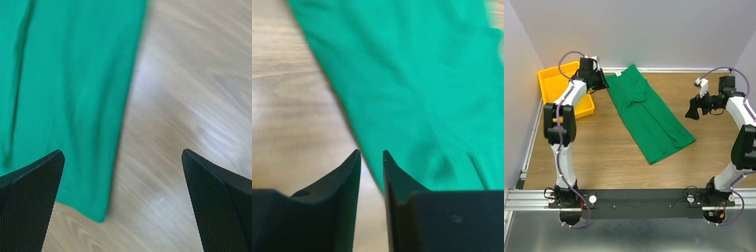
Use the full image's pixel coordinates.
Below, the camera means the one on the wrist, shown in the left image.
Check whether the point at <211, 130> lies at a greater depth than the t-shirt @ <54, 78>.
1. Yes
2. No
2
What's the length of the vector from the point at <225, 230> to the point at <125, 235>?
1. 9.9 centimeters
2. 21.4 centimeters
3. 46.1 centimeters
2
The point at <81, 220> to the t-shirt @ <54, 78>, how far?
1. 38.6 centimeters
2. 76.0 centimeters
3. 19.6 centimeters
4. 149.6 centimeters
3
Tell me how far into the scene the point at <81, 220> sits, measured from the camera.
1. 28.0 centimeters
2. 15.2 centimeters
1
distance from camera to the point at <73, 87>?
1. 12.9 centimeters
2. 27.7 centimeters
2
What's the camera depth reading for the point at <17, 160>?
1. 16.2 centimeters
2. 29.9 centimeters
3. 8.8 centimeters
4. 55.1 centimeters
2
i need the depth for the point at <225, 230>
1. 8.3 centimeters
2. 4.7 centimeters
1
